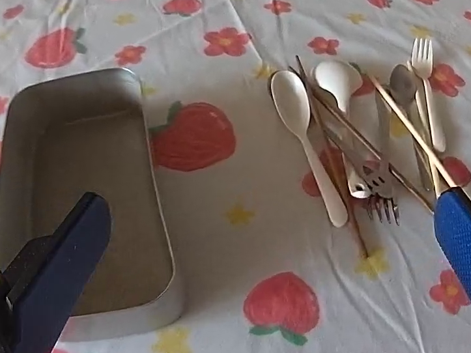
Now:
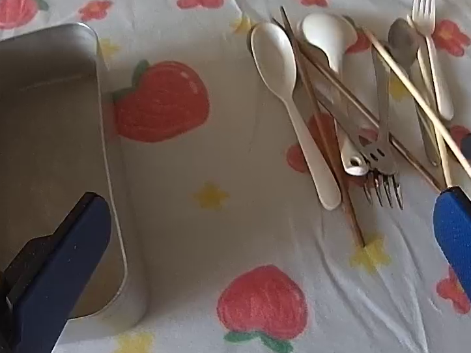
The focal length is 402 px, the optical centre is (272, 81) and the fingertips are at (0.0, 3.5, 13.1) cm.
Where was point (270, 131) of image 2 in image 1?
[288, 163]
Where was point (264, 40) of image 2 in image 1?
[282, 84]
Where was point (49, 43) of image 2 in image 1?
[97, 85]
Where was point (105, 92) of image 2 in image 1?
[148, 129]
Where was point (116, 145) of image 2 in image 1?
[157, 173]
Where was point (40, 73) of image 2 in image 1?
[86, 110]
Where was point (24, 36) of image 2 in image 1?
[72, 77]
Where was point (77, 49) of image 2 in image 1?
[122, 91]
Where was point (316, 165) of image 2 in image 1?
[327, 190]
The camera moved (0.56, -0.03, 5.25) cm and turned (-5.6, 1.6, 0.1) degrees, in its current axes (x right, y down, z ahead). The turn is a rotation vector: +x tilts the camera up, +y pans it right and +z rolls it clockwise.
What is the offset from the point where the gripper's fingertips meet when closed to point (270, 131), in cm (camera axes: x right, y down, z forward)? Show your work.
Match in image 1: (288, 163)
Lens distortion: small
Corrected for the turn = (288, 163) rotated by (5.6, -1.6, -0.1) degrees = (277, 123)
Shift in y = 123 - 131 = -8 px, too small to triangulate
Estimated depth: about 28.1 cm
Right of the camera = (x - centre x) * depth / focal length = (270 - 272) * 28.1 / 402 = -0.1 cm
Down from the camera = (y - centre y) * depth / focal length = (131 - 81) * 28.1 / 402 = 3.5 cm
Offset = (right, down, depth) - fingertips = (-0.1, 3.5, 28.1) - (0.0, 3.5, 13.1) = (-0.1, 0.0, 15.0) cm
If I closed now, would that point be between the fingertips? no
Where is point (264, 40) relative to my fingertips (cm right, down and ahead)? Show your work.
Match in image 1: (282, 84)
Lens distortion: small
Corrected for the turn = (282, 84) rotated by (5.6, -1.6, -0.1) degrees = (271, 45)
Shift in x = 271 - 264 = 7 px, too small to triangulate
Estimated depth: about 32.4 cm
Right of the camera = (x - centre x) * depth / focal length = (264 - 272) * 32.4 / 402 = -0.6 cm
Down from the camera = (y - centre y) * depth / focal length = (40 - 81) * 32.4 / 402 = -3.3 cm
Offset = (right, down, depth) - fingertips = (-0.6, -3.3, 32.4) - (0.0, 3.5, 13.1) = (-0.6, -6.8, 19.3) cm
If I closed now, would that point be between the fingertips? no
